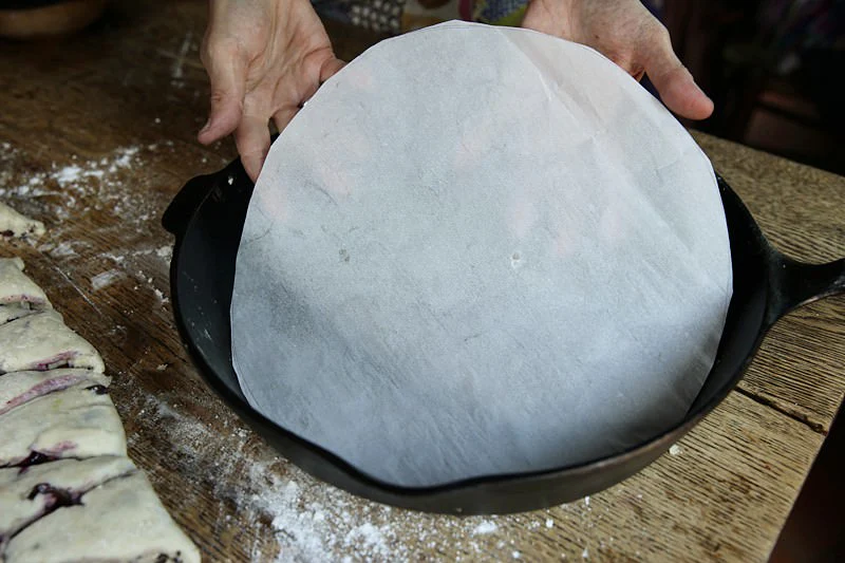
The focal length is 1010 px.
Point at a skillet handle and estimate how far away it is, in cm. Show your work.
Position in the image: (186, 205)
Edge pixels: (168, 230), (206, 176)
Size in the image = √((206 - 168)² + (230 - 176)²) = 66 px
Actual size ≈ 3.4 cm
Distance from the camera = focal length × actual size / size in the image = 1010 × 3.4 / 66 = 52.0 cm
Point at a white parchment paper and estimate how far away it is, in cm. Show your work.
Position in the image: (481, 260)
Edge pixels: (231, 311), (721, 213)
Size in the image = √((721 - 231)² + (311 - 213)²) = 500 px
Actual size ≈ 26.9 cm
Distance from the camera = focal length × actual size / size in the image = 1010 × 26.9 / 500 = 54.3 cm
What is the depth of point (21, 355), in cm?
51.8
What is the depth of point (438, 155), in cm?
56.3
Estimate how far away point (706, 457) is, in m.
0.510
